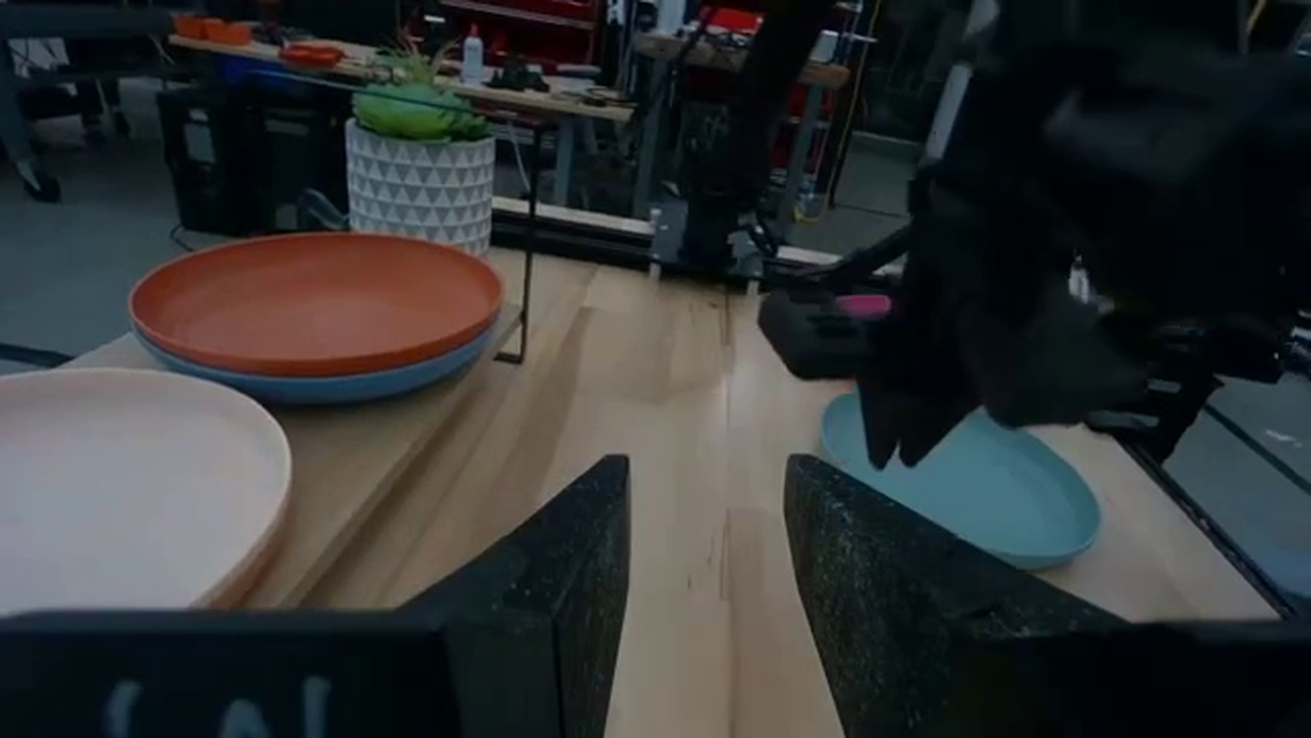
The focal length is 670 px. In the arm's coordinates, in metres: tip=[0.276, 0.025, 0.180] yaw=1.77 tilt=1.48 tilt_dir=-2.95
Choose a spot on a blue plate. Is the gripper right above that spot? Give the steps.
Blue plate: pixel (310, 384)
Spot straight below the gripper: below the image
Offset right in the image ≈ -0.175 m
Offset up in the image ≈ 0.210 m
Image right, in the arm's axes = (cos(yaw), sin(yaw)) = (cos(1.77), sin(1.77)) = (-0.198, 0.980)
Image up, in the arm's axes = (-sin(yaw), cos(yaw)) = (-0.980, -0.198)
Move = offset right × image right + offset up × image up = -0.175 × (-0.198, 0.980) + 0.210 × (-0.980, -0.198) = (-0.171, -0.213) m
Goal = tip + move = (0.276, 0.025) + (-0.171, -0.213) = (0.105, -0.188) m
Length of the move = √((-0.171)² + (-0.213)²) = 0.273 m
Lined up (within 0.02 m)? 0.273 ≥ 0.02, so no
